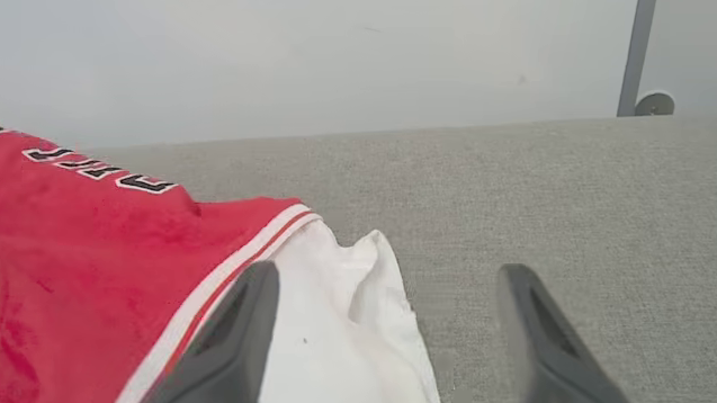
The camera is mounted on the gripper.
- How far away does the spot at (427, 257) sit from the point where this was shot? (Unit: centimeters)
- 29.9 cm
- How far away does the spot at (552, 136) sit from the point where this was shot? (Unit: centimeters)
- 38.9 cm
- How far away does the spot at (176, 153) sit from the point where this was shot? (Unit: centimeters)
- 43.3 cm
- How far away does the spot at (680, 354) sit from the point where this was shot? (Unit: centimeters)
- 24.2 cm
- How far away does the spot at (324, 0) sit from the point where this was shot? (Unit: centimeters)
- 51.6 cm
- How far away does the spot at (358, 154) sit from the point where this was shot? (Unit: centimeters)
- 39.5 cm
